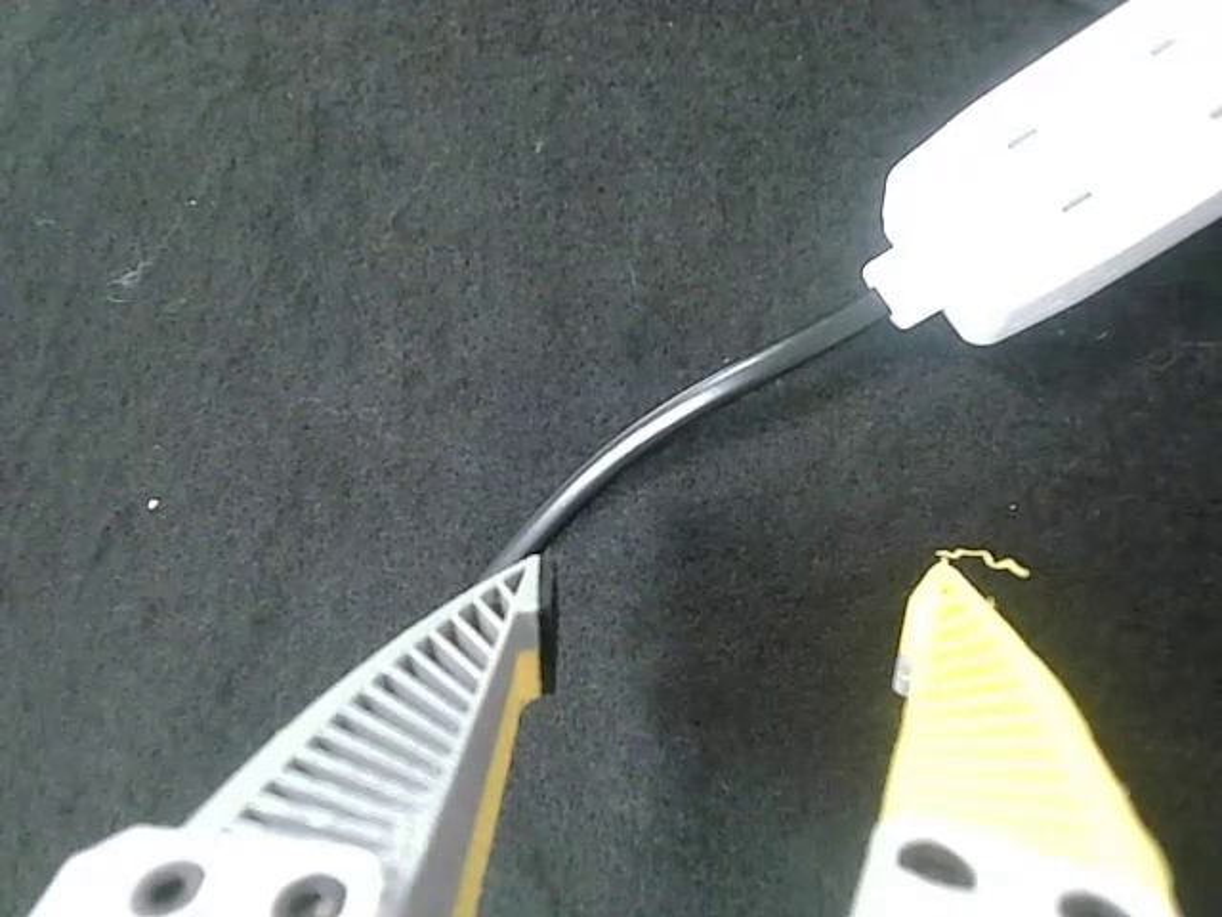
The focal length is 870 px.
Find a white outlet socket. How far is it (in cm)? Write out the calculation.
Pixel: (1051, 190)
Edges: (1005, 81), (1126, 273)
Apparent size = √((1126 - 1005)² + (273 - 81)²) = 227 px
Actual size ≈ 3.2 cm
Depth = focal length · actual size / apparent size = 870 · 3.2 / 227 = 12.3 cm
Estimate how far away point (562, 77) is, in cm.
16.4
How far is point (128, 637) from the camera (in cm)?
17.2
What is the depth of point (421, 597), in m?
0.156
